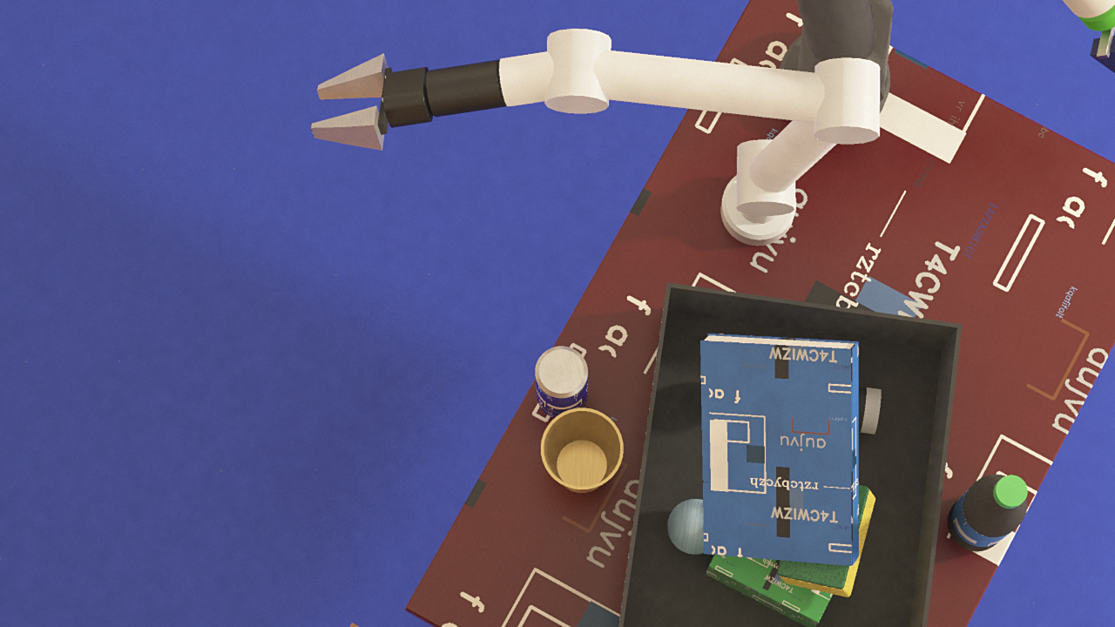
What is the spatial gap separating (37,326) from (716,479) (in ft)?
3.885

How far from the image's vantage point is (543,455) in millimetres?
2675

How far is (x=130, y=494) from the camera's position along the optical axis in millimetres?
3424

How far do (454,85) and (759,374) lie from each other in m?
0.416

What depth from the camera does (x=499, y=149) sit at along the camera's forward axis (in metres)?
3.517

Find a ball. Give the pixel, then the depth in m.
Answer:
(687,526), 2.710 m

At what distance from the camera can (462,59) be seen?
11.623 feet

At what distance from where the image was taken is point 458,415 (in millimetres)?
3443

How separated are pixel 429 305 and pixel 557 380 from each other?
2.718 feet

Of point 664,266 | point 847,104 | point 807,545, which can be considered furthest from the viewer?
point 664,266

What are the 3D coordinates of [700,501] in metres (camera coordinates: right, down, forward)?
(0.146, 0.192, 2.730)

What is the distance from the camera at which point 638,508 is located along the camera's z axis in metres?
2.652

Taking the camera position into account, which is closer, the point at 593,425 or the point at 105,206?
the point at 593,425

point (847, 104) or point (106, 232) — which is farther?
point (106, 232)

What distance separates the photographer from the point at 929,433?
2784mm

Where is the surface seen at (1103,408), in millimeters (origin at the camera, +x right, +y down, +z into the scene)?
(703, 123, 3439)

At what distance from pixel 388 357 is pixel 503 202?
10.00 inches

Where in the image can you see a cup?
[582, 449]

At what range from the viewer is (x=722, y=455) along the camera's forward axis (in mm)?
2635
